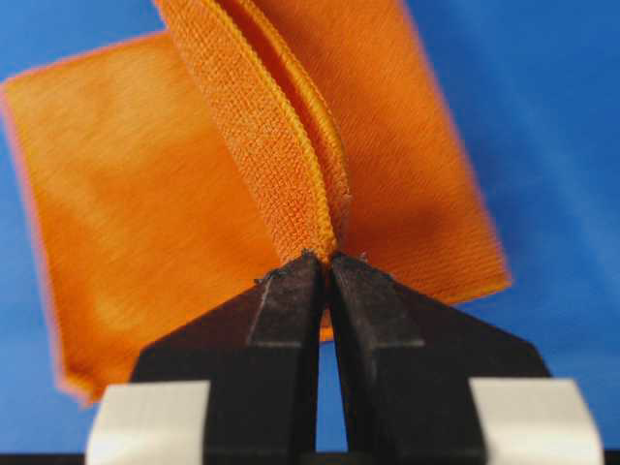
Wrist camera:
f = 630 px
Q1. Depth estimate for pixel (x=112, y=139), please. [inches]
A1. roughly 9.8 inches

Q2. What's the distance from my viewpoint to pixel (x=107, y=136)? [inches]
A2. roughly 9.9 inches

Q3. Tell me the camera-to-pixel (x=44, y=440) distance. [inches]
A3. roughly 9.1 inches

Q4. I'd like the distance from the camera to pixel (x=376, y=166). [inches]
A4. roughly 9.3 inches

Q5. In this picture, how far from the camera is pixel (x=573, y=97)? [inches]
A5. roughly 9.8 inches

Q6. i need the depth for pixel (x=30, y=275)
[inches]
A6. roughly 9.7 inches

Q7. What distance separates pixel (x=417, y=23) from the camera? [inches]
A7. roughly 10.2 inches

